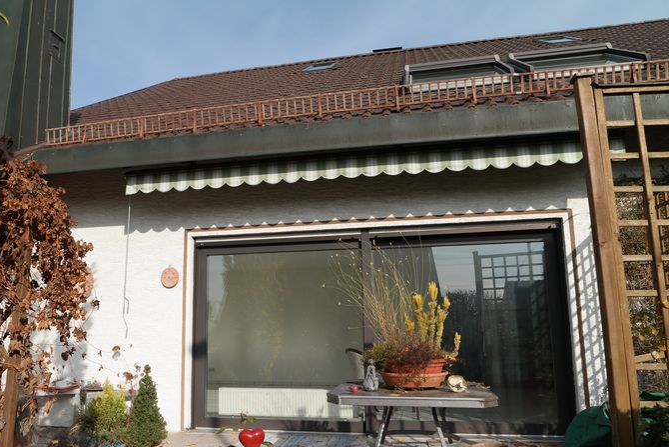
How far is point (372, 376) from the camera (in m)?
3.813
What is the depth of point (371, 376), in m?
3.813
